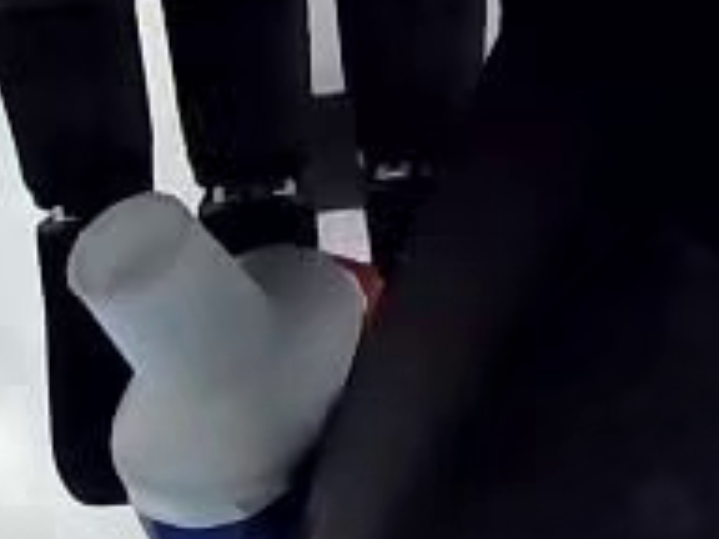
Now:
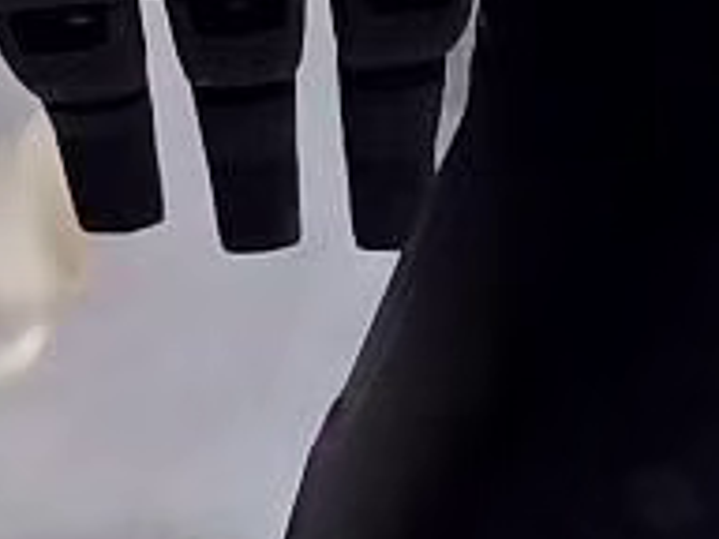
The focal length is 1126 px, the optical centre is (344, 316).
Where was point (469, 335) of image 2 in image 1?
on the gripper
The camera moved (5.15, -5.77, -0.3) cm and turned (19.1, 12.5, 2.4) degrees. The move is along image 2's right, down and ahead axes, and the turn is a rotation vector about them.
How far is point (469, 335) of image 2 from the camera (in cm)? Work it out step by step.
Match in image 1: it moves with the camera, so can't triangulate
Depth by eye: about 5.5 cm
